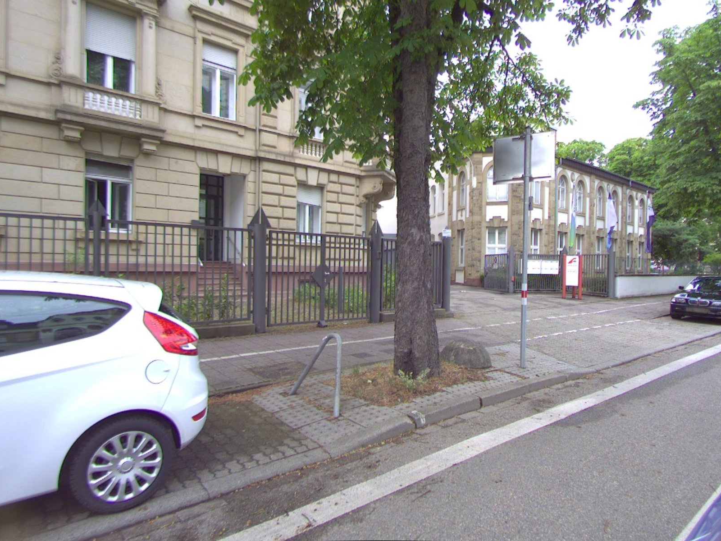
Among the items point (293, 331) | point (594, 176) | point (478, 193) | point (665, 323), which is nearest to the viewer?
point (293, 331)

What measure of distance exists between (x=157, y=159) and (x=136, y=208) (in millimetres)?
1477

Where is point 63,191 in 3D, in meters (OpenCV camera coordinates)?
(-7.56, -1.94, 11.80)

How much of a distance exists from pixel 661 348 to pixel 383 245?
108ft

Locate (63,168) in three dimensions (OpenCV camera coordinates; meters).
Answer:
(-7.57, -2.50, 11.81)

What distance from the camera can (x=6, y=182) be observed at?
11109 mm

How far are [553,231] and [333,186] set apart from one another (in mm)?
16126

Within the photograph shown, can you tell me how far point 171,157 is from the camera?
1338 cm

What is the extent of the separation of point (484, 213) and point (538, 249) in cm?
418

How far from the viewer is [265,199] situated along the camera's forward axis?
590 inches

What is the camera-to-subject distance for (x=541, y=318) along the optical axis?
39.3 ft

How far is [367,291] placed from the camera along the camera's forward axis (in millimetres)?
10501

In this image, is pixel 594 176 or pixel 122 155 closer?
pixel 122 155

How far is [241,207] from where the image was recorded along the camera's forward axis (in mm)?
15351

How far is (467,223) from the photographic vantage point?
26741 millimetres

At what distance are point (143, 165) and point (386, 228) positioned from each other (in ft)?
96.3

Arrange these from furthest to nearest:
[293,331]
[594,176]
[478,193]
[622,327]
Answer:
1. [594,176]
2. [478,193]
3. [622,327]
4. [293,331]

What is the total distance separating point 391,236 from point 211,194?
23671 millimetres

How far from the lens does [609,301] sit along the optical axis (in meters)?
17.1

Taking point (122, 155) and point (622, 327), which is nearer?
point (622, 327)

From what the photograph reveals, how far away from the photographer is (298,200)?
16.0m

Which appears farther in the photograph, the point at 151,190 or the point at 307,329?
the point at 151,190

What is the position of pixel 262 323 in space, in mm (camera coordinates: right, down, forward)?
(-1872, 991, 8761)
